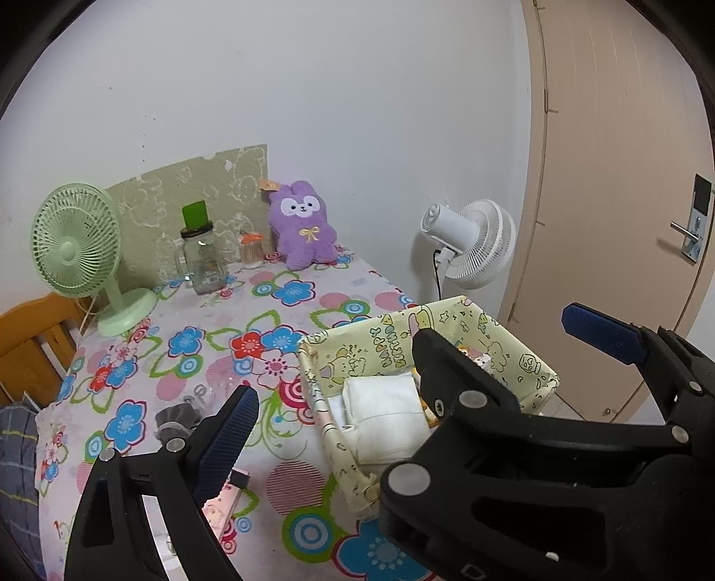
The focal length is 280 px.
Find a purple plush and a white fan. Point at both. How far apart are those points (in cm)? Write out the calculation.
Purple plush: pixel (296, 214), depth ≈ 56.2 cm
White fan: pixel (475, 237), depth ≈ 72.2 cm
Difference in the image plane ≈ 46.8 cm
Depth difference = 72.2 - 56.2 = 16.0 cm
Straight-line distance = √(difference in the image plane² + depth difference²) = √(46.8² + 16.0²) = 49.5 cm
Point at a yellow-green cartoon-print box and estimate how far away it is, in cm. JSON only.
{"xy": [373, 346], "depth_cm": 27.4}
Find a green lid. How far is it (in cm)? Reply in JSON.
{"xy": [195, 212], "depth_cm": 43.4}
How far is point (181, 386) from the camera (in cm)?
31.0
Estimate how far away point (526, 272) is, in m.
1.099
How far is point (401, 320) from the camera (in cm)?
27.6
